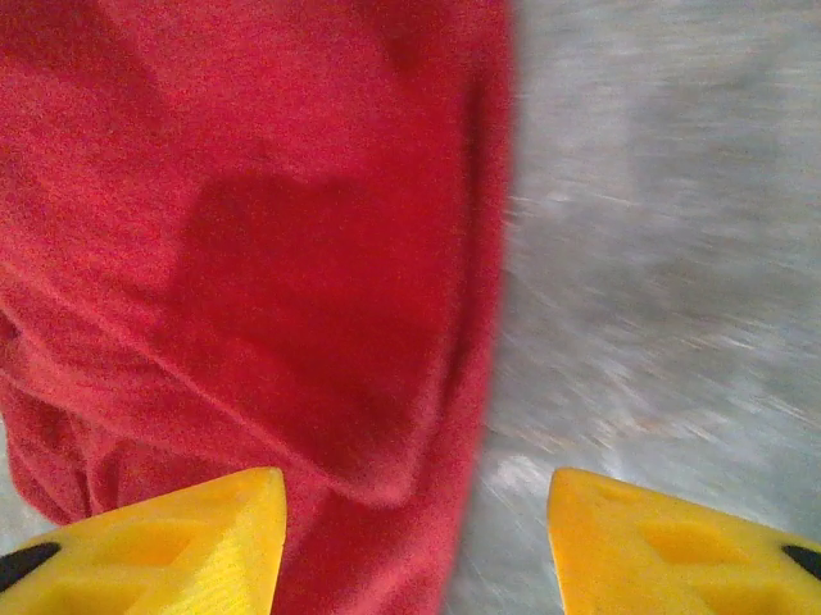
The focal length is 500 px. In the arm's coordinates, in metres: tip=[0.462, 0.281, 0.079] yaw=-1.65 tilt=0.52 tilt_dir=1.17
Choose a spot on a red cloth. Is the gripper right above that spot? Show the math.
Red cloth: pixel (252, 191)
Where the gripper would land: (509, 382)
Gap right in the picture ≈ -0.076 m
Gap up in the picture ≈ 0.050 m
Picture right, in the arm's axes = (cos(yaw), sin(yaw)) = (cos(-1.65), sin(-1.65)) = (-0.079, -0.997)
Picture up, in the arm's axes = (-sin(yaw), cos(yaw)) = (0.997, -0.079)
Move = gap right · picture right + gap up · picture up = -0.076 · (-0.079, -0.997) + 0.050 · (0.997, -0.079) = (0.056, 0.072) m
Target = tip + move = (0.462, 0.281) + (0.056, 0.072) = (0.518, 0.353) m
Distance to move = √(0.056² + 0.072²) = 0.091 m
Lined up (within 0.02 m)? 0.091 ≥ 0.02, so no
